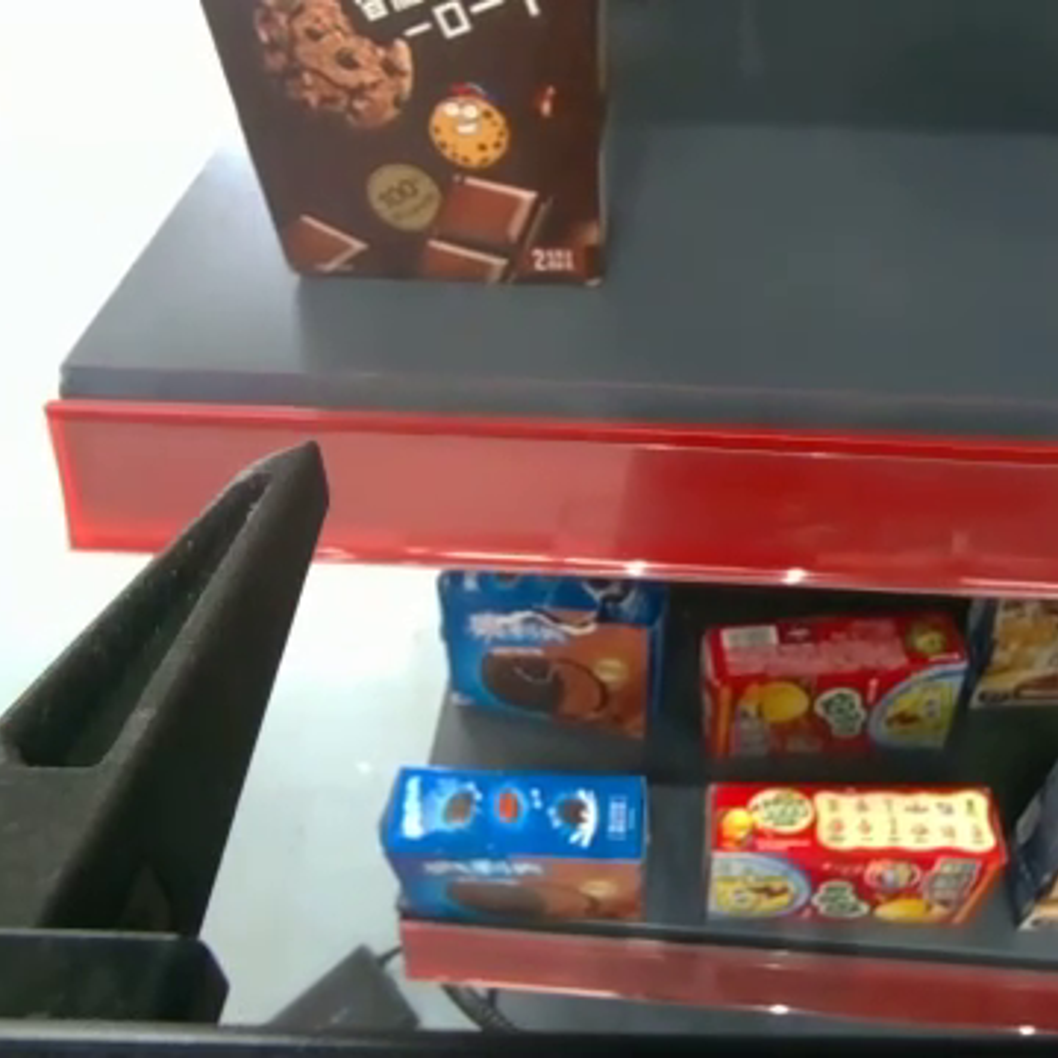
- Compute the real length of the red box seen at <836, 853>.
(1) 1.2 inches (2) 3.4 inches (3) 5.7 inches (4) 2.0 inches
- (3) 5.7 inches
